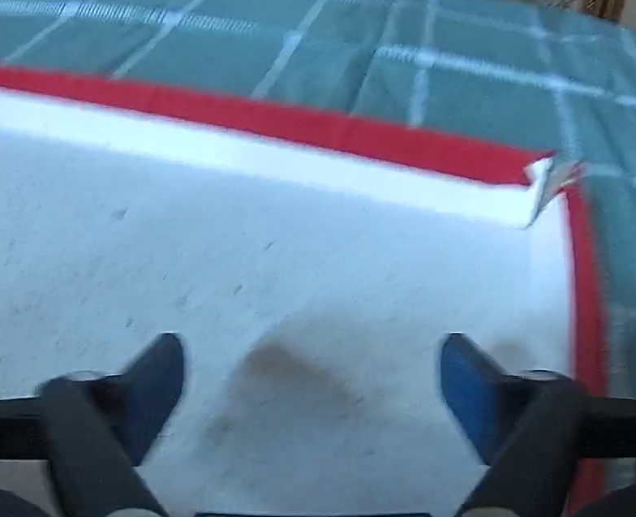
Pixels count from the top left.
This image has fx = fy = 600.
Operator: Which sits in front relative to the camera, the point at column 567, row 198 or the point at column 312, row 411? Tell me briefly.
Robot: The point at column 312, row 411 is the nearer one.
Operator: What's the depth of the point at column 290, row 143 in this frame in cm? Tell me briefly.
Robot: Looks like 25.3 centimeters.
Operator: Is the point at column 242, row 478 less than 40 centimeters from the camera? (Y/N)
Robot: Y.
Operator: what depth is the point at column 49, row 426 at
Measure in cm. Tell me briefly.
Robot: 7.8 centimeters, roughly.
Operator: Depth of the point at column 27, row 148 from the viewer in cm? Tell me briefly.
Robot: 26.5 centimeters or so.
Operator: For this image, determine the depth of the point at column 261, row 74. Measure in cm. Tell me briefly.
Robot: I'd estimate 34.6 centimeters.
